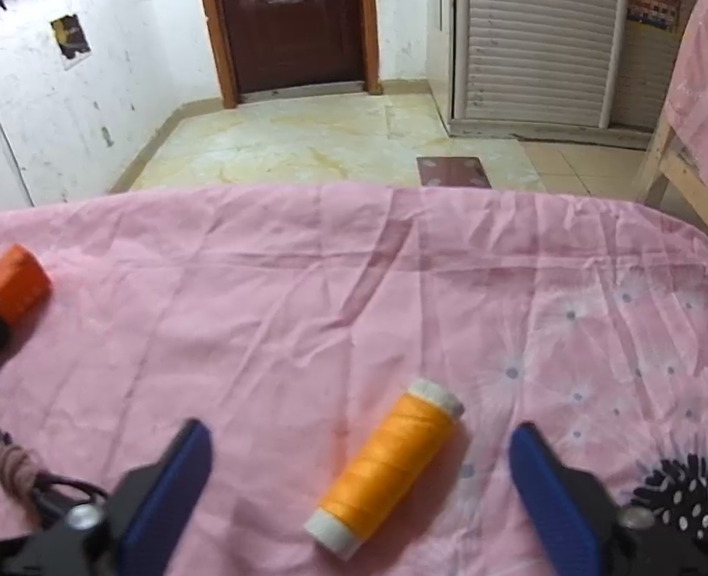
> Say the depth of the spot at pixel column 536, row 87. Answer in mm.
1705 millimetres
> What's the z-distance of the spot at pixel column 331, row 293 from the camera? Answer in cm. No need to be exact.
18 centimetres
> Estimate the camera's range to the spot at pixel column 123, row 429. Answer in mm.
141 millimetres
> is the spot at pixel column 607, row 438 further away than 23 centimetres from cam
No
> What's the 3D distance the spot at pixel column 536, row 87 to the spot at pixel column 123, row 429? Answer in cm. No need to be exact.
203 centimetres
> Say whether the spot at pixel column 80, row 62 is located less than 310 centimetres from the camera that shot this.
Yes
